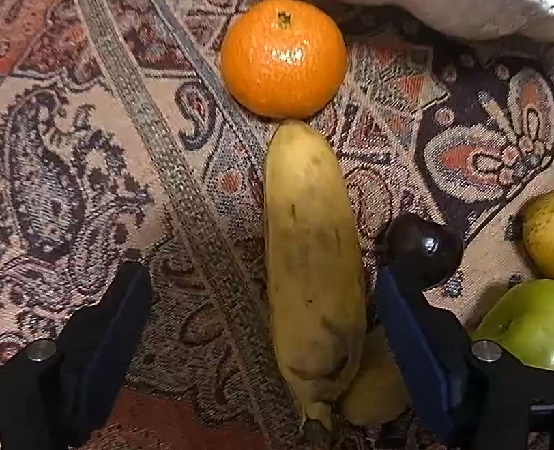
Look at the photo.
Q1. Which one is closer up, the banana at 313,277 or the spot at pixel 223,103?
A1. The banana at 313,277

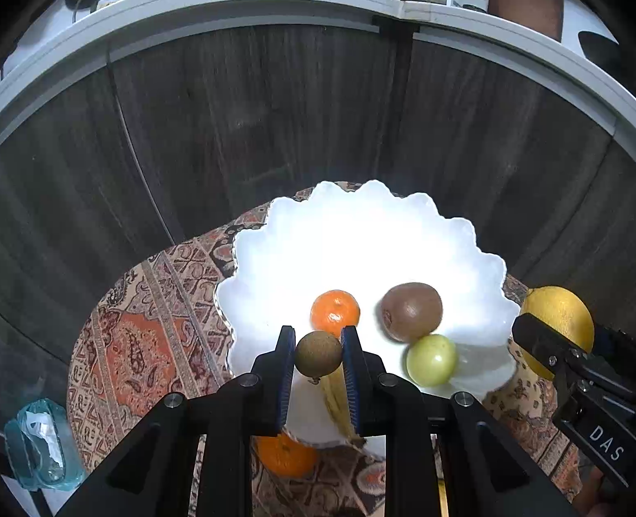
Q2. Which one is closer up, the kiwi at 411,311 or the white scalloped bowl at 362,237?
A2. The kiwi

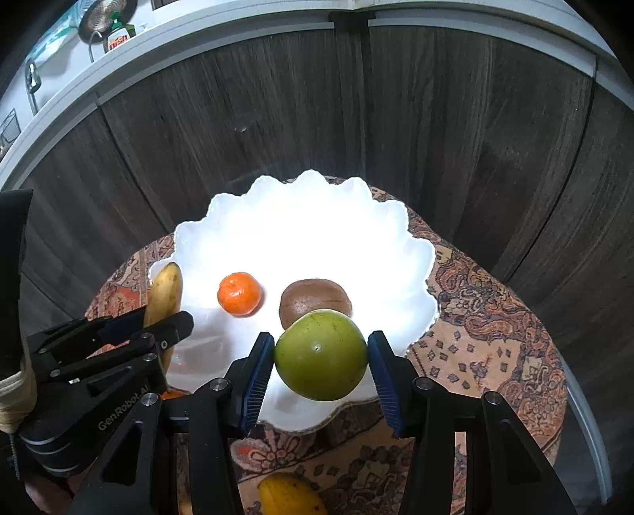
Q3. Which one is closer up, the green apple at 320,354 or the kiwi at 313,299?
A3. The green apple

